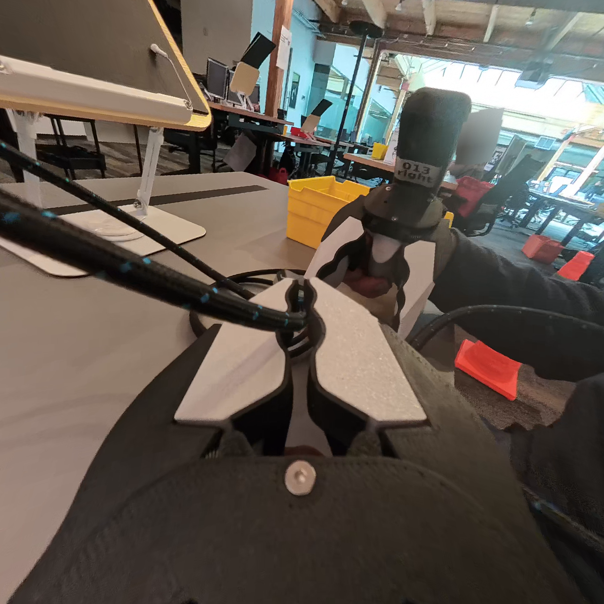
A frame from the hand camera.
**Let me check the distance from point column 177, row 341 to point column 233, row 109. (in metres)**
2.45

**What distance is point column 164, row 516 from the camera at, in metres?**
0.04

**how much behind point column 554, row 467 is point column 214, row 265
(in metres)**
0.17

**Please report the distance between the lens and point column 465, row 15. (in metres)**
4.88

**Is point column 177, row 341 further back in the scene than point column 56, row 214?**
no

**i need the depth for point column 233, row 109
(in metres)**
2.05

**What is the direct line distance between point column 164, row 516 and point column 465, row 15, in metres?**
8.01

